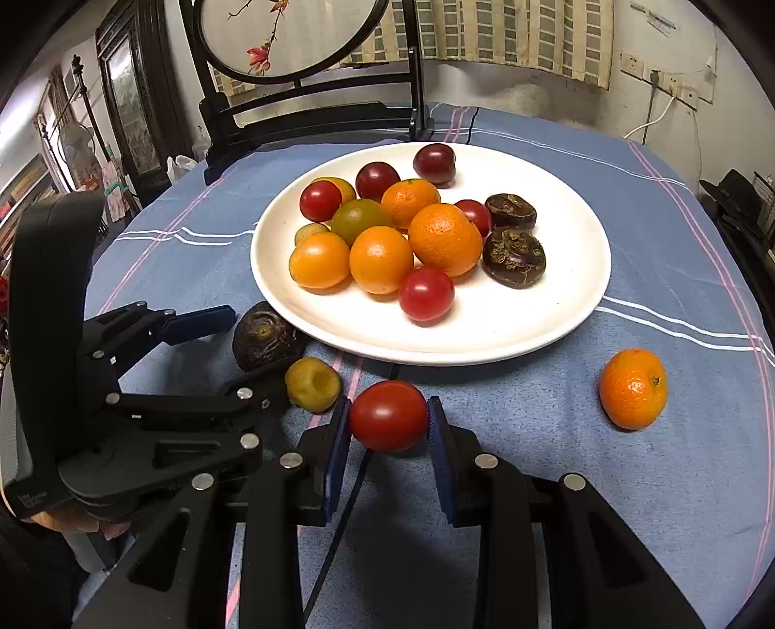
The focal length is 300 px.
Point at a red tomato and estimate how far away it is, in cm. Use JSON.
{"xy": [388, 415], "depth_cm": 10.4}
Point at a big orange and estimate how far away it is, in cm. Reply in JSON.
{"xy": [405, 197], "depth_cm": 19.4}
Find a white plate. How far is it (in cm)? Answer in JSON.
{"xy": [493, 321], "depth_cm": 16.2}
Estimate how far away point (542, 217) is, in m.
0.212
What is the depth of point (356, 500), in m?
0.120
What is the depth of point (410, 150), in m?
0.266
